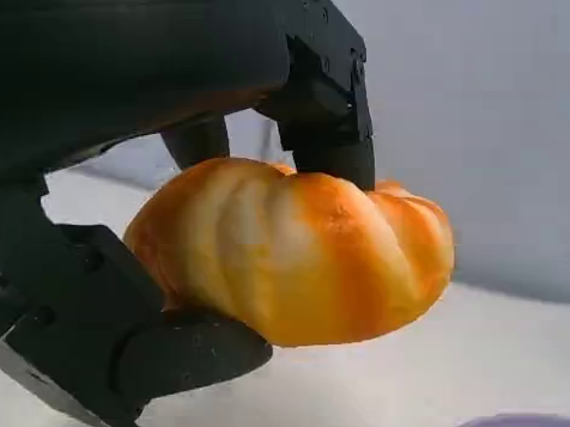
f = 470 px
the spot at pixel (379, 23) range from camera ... 15.0 in
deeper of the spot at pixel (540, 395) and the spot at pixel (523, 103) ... the spot at pixel (523, 103)
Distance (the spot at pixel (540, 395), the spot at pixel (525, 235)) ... 5.8 in
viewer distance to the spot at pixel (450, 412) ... 10.7 in
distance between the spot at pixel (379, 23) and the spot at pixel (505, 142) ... 5.7 in
